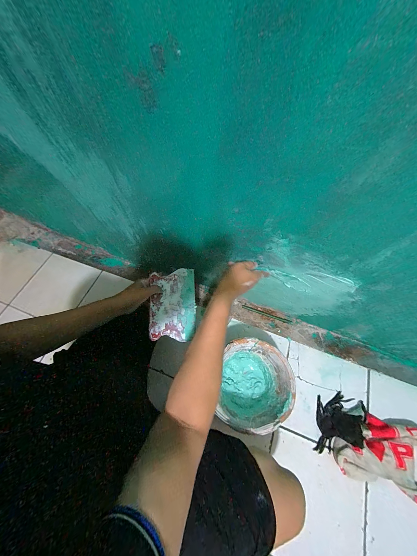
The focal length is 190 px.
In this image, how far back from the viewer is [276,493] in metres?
0.407

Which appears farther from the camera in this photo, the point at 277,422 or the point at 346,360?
the point at 346,360

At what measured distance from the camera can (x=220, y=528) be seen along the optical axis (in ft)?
1.162

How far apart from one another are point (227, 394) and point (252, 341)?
0.690 feet

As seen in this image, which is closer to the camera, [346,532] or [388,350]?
[346,532]

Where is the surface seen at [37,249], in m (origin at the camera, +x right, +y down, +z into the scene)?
(-0.919, -0.154, 1.033)

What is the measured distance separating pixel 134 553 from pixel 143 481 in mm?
92

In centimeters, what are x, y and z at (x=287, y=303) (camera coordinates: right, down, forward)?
(29.5, 9.6, 71.7)

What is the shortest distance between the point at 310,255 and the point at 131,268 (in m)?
0.800

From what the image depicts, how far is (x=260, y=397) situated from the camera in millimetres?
673

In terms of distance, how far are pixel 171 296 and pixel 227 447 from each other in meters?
0.392

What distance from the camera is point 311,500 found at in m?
0.585

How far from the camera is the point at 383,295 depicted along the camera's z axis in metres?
0.466

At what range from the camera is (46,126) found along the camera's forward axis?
358 mm

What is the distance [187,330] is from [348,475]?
0.669 metres

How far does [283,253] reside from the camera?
45.8 cm

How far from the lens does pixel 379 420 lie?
25.90 inches

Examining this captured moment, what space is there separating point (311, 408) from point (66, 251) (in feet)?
4.310

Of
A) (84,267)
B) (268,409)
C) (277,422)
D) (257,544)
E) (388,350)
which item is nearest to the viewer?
(257,544)

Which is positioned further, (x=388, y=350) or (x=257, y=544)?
(x=388, y=350)

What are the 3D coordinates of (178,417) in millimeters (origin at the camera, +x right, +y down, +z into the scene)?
(-47, 216, 298)

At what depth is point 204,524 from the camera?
35.5cm

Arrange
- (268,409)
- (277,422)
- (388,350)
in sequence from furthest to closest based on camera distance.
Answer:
1. (388,350)
2. (268,409)
3. (277,422)
